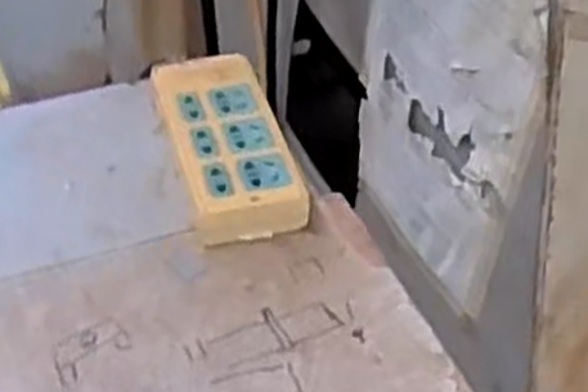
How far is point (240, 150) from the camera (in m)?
0.717
